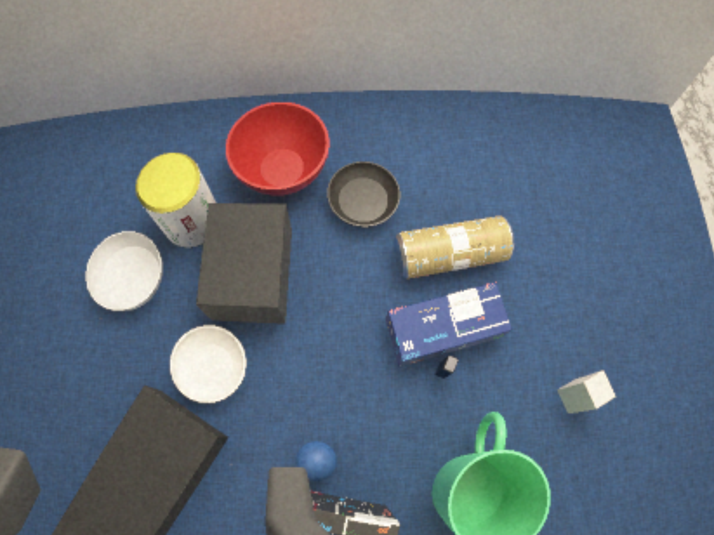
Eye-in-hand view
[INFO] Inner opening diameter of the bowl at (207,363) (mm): 82 mm
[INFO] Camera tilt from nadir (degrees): 19 deg
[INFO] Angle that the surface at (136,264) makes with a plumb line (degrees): 90 deg
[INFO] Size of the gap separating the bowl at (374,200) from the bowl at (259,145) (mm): 18 mm
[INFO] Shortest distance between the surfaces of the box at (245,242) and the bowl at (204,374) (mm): 11 mm
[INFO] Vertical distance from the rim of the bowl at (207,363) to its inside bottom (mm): 18 mm
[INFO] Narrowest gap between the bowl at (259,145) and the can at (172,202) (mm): 34 mm
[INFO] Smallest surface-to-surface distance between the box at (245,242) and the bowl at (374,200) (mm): 51 mm
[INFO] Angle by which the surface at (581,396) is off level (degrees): 89 deg
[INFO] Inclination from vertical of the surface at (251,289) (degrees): 90 deg
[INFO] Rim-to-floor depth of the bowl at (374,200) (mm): 18 mm
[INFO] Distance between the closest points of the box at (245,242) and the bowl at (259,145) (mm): 23 mm
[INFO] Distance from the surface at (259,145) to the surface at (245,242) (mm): 166 mm
